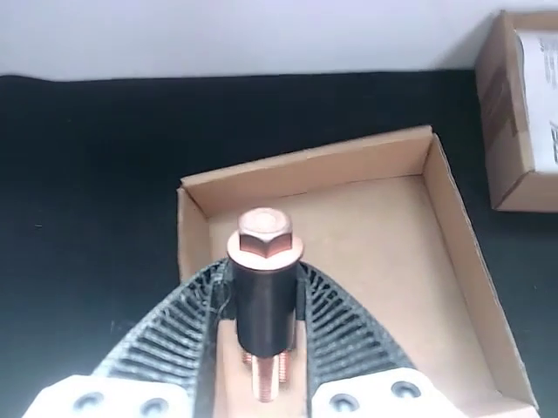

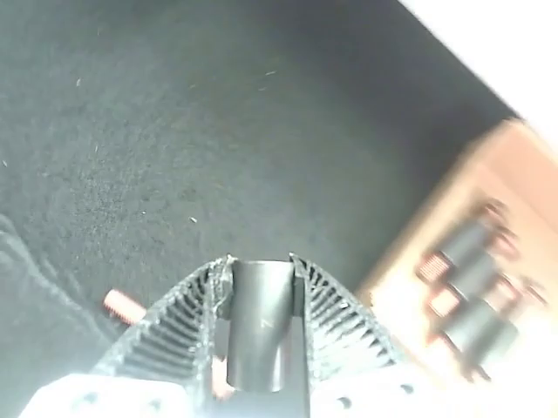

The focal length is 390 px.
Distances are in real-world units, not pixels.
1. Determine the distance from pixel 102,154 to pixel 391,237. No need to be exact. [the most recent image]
Just about 18 centimetres.
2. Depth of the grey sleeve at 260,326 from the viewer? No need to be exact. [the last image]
The camera is 12 centimetres from the grey sleeve at 260,326.
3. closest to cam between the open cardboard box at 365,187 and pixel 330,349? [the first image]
Pixel 330,349 is the nearer one.
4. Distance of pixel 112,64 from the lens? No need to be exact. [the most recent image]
I'd estimate 24 centimetres.
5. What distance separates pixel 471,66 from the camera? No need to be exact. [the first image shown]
It's roughly 29 centimetres from the lens.
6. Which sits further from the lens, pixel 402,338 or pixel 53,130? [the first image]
Pixel 53,130 is further.
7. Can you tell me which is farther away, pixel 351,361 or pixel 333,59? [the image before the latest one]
Pixel 333,59 sits farther back.
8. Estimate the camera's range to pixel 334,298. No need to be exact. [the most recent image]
Pixel 334,298 sits about 11 centimetres away.
